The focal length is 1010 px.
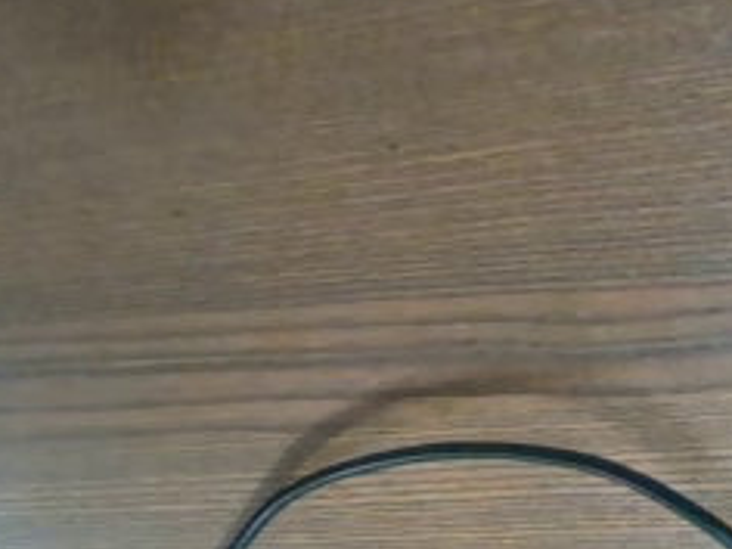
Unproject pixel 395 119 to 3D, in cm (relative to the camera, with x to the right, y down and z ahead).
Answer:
(0.8, -4.2, 27.9)

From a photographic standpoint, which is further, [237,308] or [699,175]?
[237,308]

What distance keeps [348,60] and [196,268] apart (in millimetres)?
75

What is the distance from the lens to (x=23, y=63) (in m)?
0.306

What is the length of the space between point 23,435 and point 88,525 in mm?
36

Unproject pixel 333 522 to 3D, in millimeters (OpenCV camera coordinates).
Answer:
(-10, 74, 298)

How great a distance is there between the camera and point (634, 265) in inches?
10.53

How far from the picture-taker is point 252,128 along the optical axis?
0.951 feet

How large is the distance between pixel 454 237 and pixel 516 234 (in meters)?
0.017

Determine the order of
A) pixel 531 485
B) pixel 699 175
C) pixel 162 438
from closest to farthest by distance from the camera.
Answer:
1. pixel 699 175
2. pixel 531 485
3. pixel 162 438

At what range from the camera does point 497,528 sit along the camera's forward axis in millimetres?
286

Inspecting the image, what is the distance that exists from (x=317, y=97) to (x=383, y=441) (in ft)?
0.327

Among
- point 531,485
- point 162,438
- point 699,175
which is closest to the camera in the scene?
point 699,175

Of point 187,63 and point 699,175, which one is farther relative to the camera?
point 187,63

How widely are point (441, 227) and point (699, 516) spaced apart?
101mm

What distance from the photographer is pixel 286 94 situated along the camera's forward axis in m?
0.286

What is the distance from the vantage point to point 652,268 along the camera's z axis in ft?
0.874

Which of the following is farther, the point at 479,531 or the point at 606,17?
the point at 479,531

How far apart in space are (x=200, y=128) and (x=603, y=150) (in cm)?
11.4

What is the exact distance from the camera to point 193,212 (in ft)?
0.976

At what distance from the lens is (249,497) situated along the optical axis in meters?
0.305

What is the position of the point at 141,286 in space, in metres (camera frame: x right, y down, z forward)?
(-0.068, 0.004, 0.305)

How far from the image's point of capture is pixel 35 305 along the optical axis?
31.5 cm
